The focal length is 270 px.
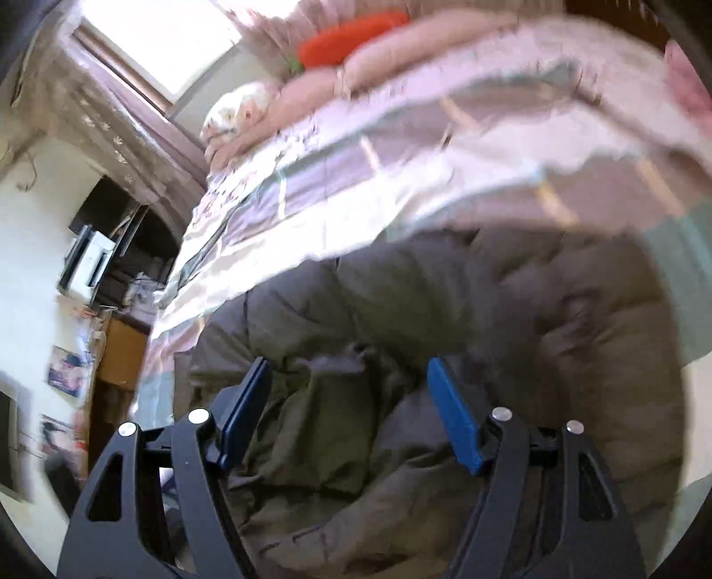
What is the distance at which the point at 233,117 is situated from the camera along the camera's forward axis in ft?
2.661

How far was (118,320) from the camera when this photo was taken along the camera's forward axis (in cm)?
111.7

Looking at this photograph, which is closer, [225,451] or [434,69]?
[225,451]

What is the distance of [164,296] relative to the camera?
2.146 ft

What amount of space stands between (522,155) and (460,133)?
125 millimetres

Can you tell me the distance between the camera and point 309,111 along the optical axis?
0.797 m

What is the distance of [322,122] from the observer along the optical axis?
0.689m

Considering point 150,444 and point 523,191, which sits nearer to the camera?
point 150,444

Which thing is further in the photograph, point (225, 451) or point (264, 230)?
point (264, 230)

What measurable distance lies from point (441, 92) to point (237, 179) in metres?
0.656

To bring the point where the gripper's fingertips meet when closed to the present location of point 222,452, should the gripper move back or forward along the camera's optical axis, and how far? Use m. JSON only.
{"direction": "back", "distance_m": 0.066}

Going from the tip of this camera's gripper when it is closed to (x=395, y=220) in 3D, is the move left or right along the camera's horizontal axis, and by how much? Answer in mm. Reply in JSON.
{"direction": "right", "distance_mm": 55}

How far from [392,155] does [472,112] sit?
0.597 ft

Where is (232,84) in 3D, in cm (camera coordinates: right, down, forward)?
(-58.6, -102.8, 96.7)

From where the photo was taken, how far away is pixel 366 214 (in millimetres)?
374

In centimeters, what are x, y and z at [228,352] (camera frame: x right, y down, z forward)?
(-9.7, 4.7, 19.8)

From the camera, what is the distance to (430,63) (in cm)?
58.8

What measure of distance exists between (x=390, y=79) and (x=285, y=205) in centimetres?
55.4

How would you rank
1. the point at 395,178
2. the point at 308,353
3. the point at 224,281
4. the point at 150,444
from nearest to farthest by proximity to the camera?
1. the point at 150,444
2. the point at 308,353
3. the point at 395,178
4. the point at 224,281

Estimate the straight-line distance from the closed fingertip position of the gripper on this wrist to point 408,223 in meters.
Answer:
0.242

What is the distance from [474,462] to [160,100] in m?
1.862

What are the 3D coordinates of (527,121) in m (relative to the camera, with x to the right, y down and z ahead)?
(0.286, -0.278, 0.311)

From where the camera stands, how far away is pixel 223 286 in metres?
0.486

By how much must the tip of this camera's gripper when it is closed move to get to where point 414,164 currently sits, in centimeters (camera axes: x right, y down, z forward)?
(9.5, -23.5, 25.3)

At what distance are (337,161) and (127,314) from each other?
143.0 cm

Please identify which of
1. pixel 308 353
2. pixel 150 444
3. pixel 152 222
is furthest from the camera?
pixel 152 222

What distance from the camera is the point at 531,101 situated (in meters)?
0.326
